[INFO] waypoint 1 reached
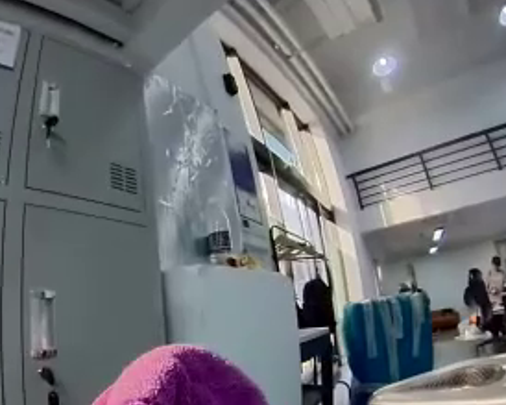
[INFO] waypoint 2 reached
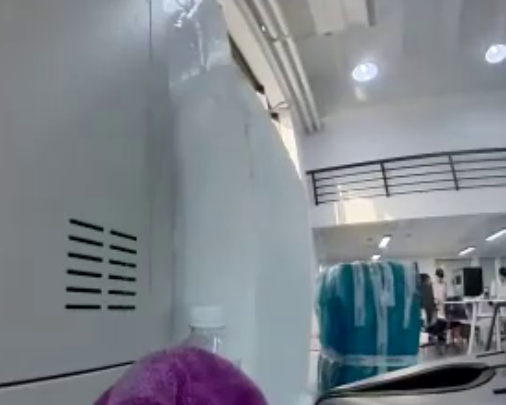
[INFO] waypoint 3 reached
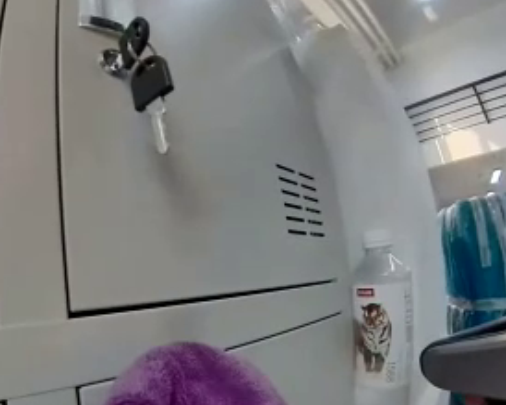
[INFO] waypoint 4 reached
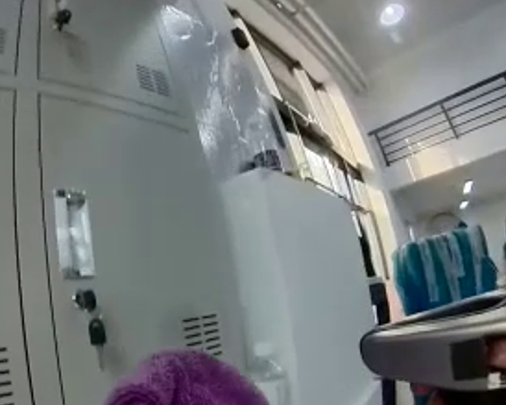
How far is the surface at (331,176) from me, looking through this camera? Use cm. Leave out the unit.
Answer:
411.5
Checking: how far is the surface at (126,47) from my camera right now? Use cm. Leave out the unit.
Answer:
46.9
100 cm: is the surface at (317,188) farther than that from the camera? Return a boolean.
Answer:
false
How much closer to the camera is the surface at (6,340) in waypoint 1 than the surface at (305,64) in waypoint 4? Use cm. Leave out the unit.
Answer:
550.1
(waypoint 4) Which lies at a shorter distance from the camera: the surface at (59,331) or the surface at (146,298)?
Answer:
surface at (59,331)
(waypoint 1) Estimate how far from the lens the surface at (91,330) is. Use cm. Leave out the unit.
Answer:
35.5
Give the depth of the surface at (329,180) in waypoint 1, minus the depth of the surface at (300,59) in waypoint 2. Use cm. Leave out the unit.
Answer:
96.4
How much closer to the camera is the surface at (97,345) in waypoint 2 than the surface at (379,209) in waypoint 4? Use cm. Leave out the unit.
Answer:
556.3
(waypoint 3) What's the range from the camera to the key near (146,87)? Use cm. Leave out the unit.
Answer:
12.2
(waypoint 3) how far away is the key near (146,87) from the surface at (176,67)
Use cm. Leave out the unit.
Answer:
7.3
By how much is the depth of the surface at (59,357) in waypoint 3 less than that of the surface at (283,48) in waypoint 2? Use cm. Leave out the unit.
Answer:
507.1
